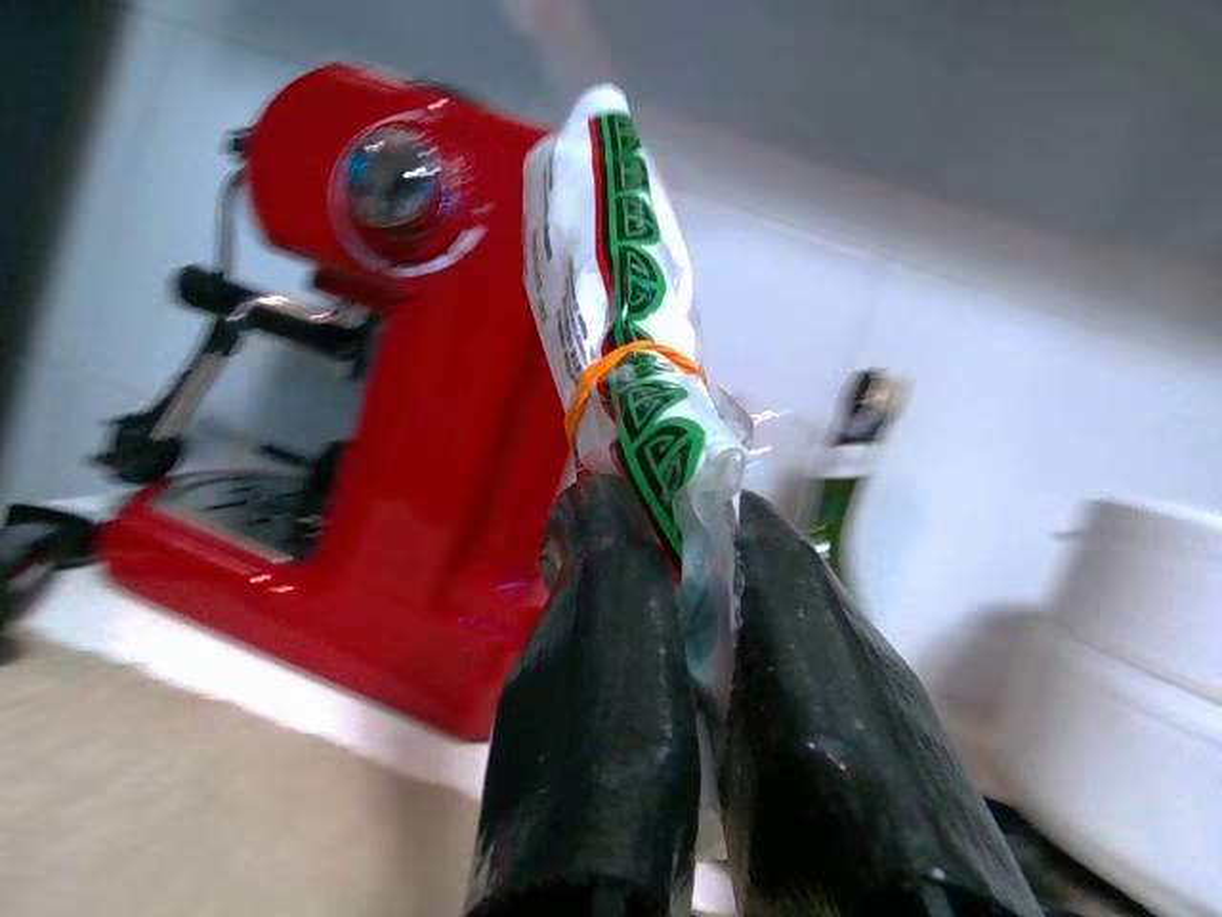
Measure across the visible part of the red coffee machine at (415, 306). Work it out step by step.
Real span ≈ 27.2 cm
Edges: (272, 651), (496, 114)
Span in pixels = √((496 - 272)² + (651 - 114)²) = 582 px
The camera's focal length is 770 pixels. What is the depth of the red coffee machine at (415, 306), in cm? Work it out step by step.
Distance from the camera = focal length × real span / span in pixels = 770 × 27.2 / 582 = 36.0 cm
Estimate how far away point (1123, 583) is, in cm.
36.0
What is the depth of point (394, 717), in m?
0.356
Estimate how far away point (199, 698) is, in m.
0.311
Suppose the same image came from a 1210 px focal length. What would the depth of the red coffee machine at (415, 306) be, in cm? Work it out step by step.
Distance from the camera = focal length × real span / span in pixels = 1210 × 27.2 / 582 = 56.5 cm
